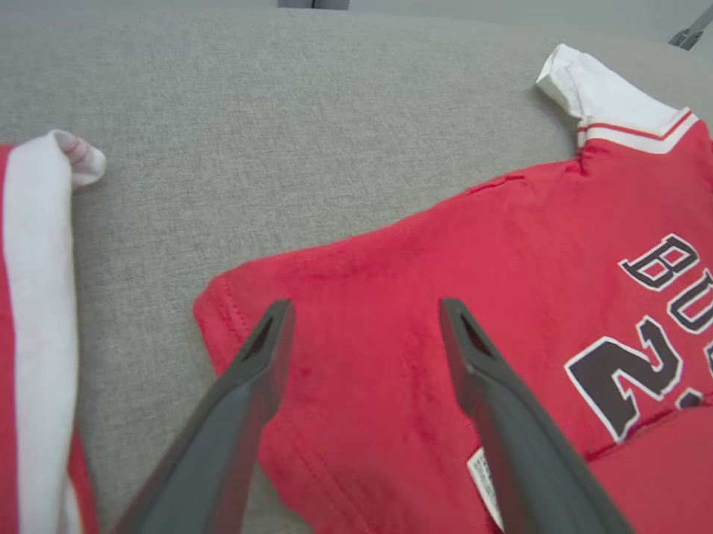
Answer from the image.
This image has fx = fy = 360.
Estimate the distance from the camera to point (406, 101). In cm, please. A rough figure will do. Format: JSON
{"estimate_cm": 25}
Depth to point (525, 259), please. In cm, please. A rough figure will do. Format: JSON
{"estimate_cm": 19}
Depth estimate for point (478, 199), please. In cm, please. A rough figure will do. Format: JSON
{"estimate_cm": 21}
